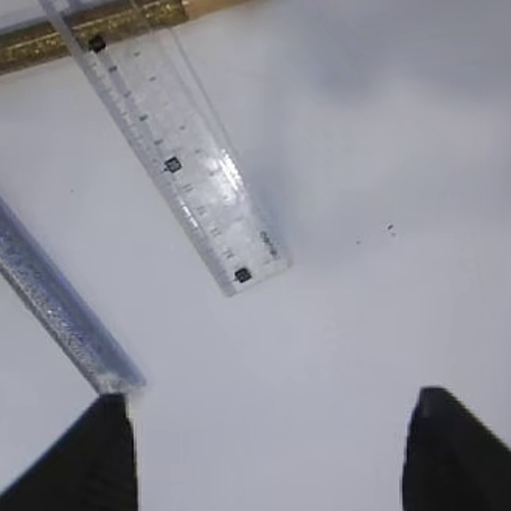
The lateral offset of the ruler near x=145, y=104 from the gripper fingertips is 4.1 cm to the left.
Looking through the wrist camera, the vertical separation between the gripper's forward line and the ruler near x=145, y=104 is 0.7 cm up.
